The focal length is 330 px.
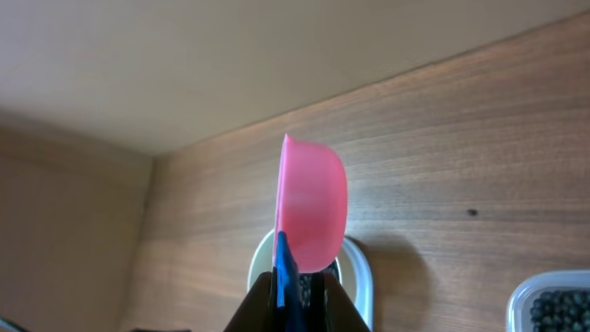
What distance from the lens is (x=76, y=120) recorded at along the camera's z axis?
0.854 m

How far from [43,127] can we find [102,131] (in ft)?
0.526

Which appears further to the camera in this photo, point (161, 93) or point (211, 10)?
point (161, 93)

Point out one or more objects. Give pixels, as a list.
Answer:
- clear plastic tub (578, 311)
- pink scoop (314, 205)

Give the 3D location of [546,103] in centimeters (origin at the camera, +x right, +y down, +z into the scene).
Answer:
(29.0, -7.2, 37.0)

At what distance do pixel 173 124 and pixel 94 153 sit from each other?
34.5 centimetres

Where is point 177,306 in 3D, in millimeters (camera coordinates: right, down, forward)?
(-281, 334, 784)

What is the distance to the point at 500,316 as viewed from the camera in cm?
34.7

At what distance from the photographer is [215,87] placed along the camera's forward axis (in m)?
0.623

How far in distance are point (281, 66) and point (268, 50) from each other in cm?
4.4

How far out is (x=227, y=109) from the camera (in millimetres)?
710

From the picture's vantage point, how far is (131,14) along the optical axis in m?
0.450

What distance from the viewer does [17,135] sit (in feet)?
2.837

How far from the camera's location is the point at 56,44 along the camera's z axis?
53.2cm

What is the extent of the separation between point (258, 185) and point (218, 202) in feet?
0.463

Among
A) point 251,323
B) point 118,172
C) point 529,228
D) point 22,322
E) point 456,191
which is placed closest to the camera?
point 251,323

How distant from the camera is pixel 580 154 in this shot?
337 mm
